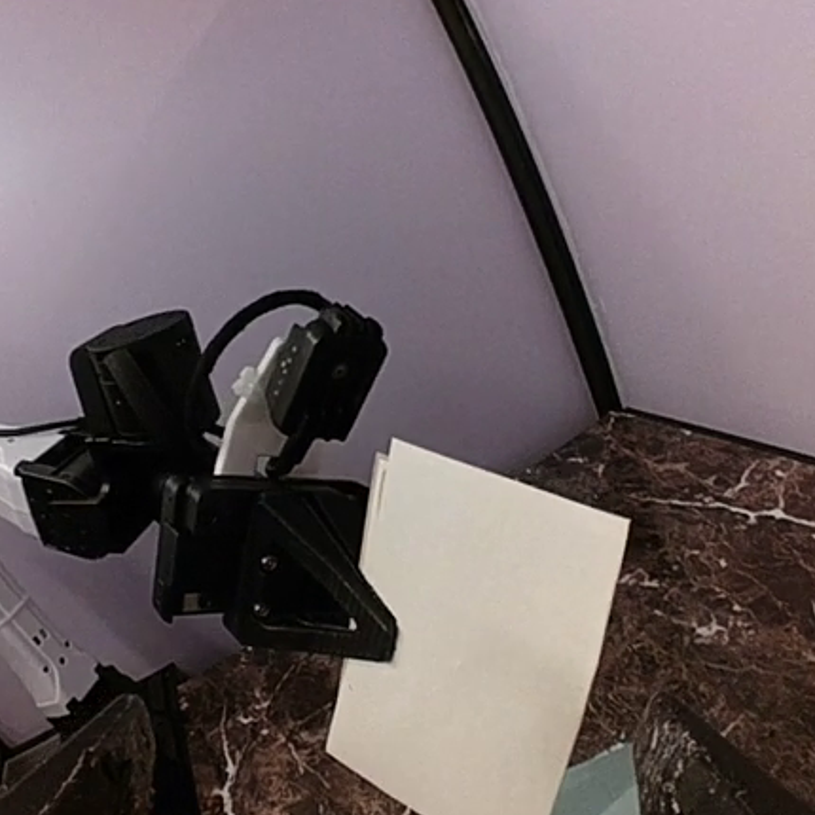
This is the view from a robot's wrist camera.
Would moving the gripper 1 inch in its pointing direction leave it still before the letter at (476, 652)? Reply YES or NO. YES.
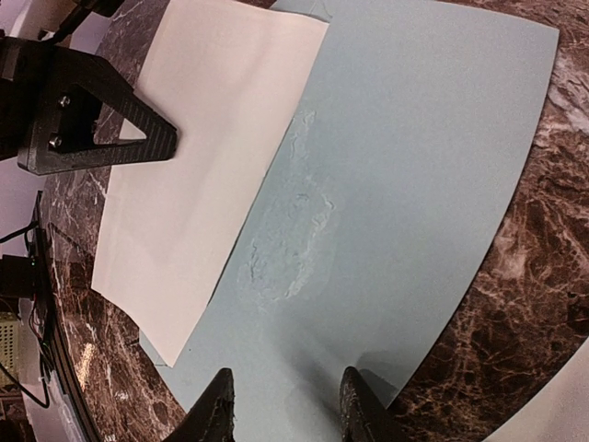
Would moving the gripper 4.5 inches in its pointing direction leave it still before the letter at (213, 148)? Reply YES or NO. NO.
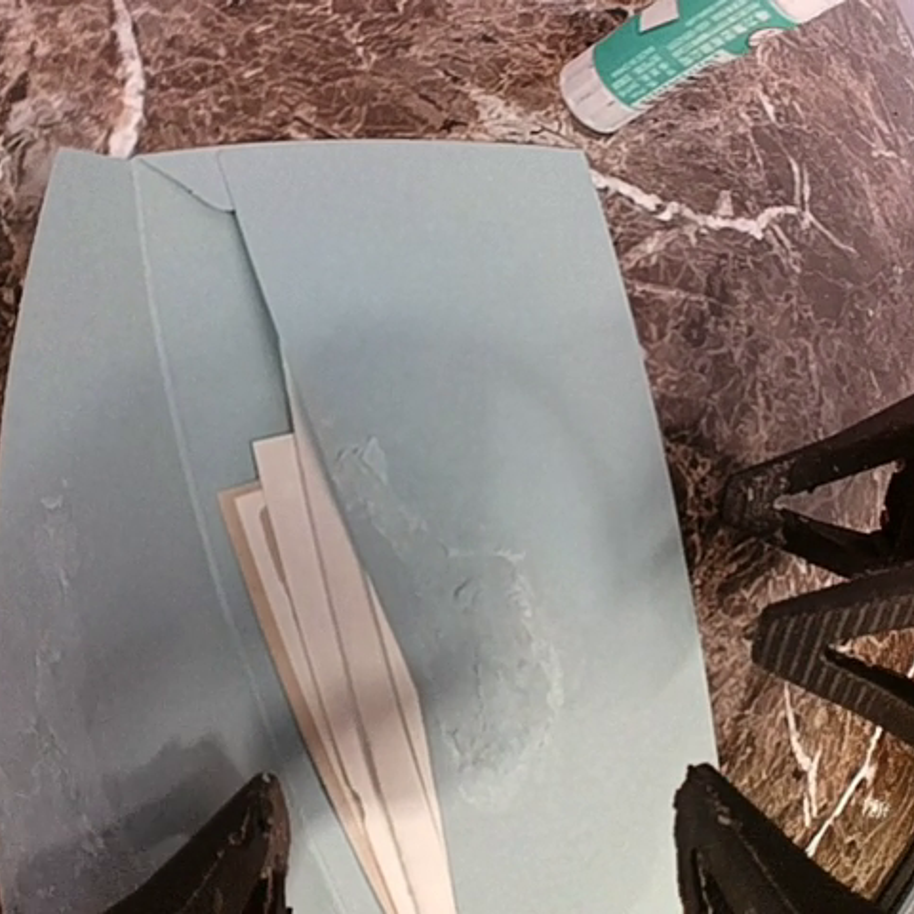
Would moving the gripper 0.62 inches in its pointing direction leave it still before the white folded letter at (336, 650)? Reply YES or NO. YES.
